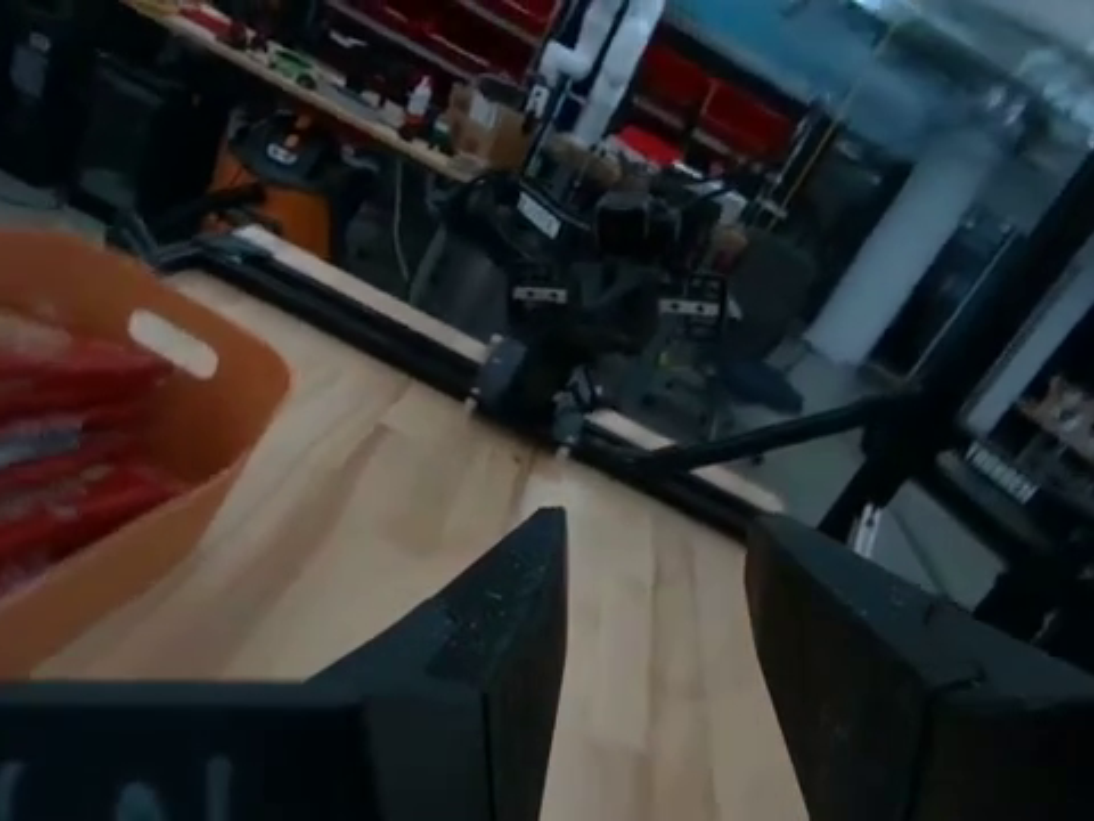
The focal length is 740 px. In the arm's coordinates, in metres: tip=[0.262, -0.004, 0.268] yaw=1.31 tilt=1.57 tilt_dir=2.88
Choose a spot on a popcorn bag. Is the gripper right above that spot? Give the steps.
Popcorn bag: pixel (74, 397)
Spot straight below the gripper: below the image
Offset right in the image ~ -0.207 m
Offset up in the image ~ 0.238 m
Image right, in the arm's axes = (cos(yaw), sin(yaw)) = (cos(1.31), sin(1.31)) = (0.258, 0.966)
Image up, in the arm's axes = (-sin(yaw), cos(yaw)) = (-0.966, 0.258)
Move = offset right * image right + offset up * image up = -0.207 * (0.258, 0.966) + 0.238 * (-0.966, 0.258) = (-0.283, -0.139) m
New position = tip + move = (0.262, -0.004) + (-0.283, -0.139) = (-0.021, -0.143) m
Distance to move = sqrt((-0.283)**2 + (-0.139)**2) = 0.315 m
Lined up (within 0.02 m)? 0.315 >= 0.02, so no
